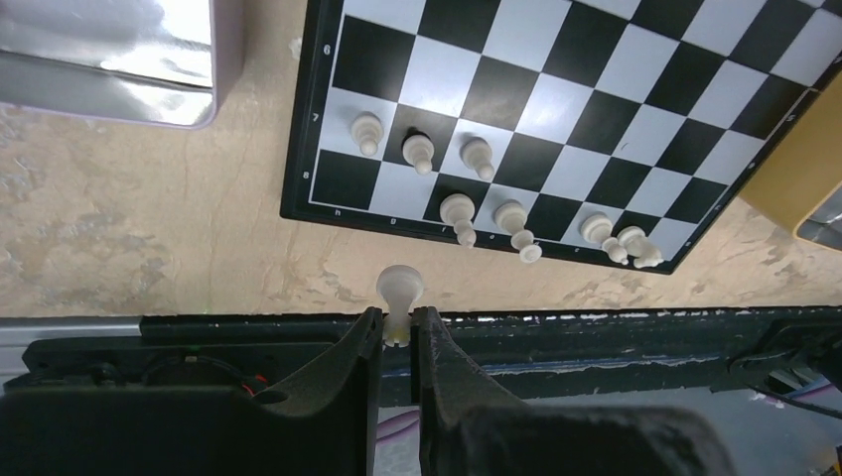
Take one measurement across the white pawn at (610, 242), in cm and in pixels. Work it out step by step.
True size: about 3.5 cm
Endpoints: (587, 219), (628, 260)
Apparent size = sqrt((628 - 587)^2 + (260 - 219)^2) = 58 px
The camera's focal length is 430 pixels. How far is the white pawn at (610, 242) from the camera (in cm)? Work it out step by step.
Depth = focal length * true size / apparent size = 430 * 3.5 / 58 = 25.9 cm
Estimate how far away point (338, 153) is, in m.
0.215
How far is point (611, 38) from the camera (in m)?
0.200
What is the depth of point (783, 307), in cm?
40.2
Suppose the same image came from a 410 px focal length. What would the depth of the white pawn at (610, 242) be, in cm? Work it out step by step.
Depth = focal length * true size / apparent size = 410 * 3.5 / 58 = 24.7 cm
